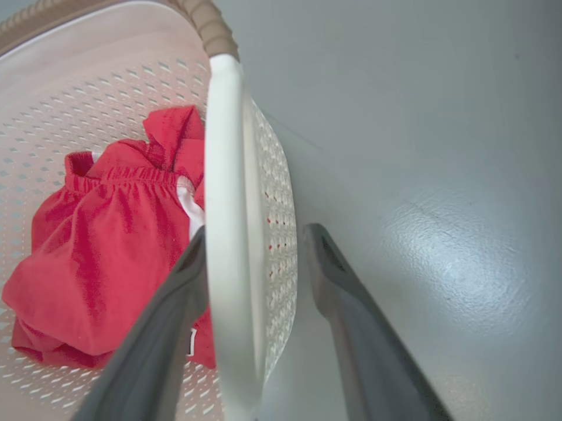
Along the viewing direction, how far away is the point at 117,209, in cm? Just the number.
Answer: 17.2
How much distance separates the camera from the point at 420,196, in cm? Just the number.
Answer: 19.0
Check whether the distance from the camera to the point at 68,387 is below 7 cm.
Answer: no
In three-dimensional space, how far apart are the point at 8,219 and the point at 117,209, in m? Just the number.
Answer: 0.115
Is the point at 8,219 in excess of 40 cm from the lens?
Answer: no
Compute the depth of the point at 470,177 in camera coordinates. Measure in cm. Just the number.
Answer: 18.2
